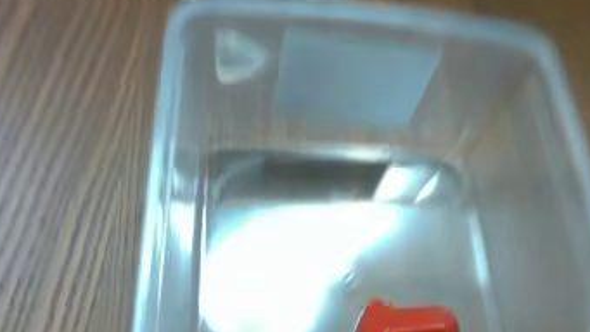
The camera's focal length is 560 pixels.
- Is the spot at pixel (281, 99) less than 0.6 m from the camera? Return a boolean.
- True
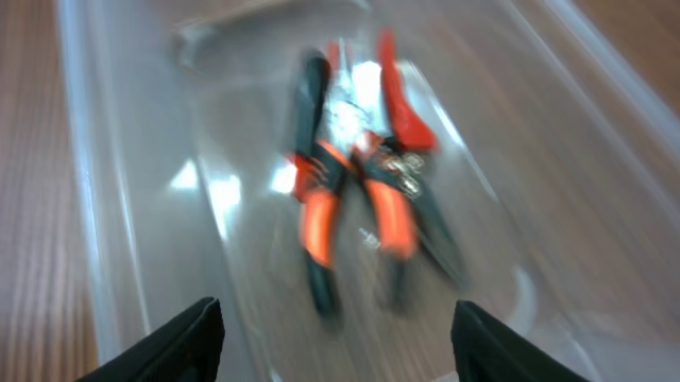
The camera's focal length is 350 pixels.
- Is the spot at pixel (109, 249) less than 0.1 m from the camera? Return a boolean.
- False
